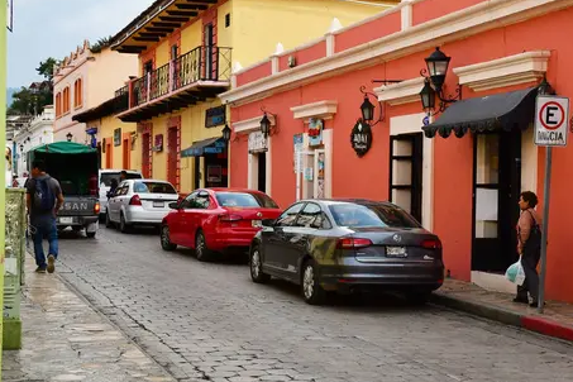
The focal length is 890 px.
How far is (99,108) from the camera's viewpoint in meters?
45.2

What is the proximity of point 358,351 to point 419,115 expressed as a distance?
7971mm

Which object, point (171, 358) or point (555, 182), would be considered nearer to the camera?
point (171, 358)

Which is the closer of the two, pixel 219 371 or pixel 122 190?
pixel 219 371

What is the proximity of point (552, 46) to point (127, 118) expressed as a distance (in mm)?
28788

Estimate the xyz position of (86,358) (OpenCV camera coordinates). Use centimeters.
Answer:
(-179, 150, 789)

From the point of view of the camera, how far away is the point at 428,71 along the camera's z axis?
15.2 meters

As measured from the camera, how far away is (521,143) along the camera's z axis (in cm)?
1327

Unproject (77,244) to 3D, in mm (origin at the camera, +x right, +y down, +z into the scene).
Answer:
(-5065, 1305, 21473)

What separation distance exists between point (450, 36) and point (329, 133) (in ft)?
18.5

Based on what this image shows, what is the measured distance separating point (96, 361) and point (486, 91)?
8372 mm

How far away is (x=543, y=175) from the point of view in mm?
12593

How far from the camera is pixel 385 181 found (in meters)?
17.5

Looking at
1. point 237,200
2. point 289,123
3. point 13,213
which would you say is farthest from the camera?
point 289,123

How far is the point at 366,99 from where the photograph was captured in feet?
58.4

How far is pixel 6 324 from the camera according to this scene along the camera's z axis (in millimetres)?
8037

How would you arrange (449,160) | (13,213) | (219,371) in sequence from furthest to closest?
(449,160), (13,213), (219,371)

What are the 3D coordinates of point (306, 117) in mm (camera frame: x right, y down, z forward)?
(484, -1770, 21226)

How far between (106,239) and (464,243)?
38.3 feet

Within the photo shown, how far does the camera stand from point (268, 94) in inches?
956

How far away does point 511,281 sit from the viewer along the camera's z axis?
11.8 m

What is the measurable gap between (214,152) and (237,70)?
2694 millimetres
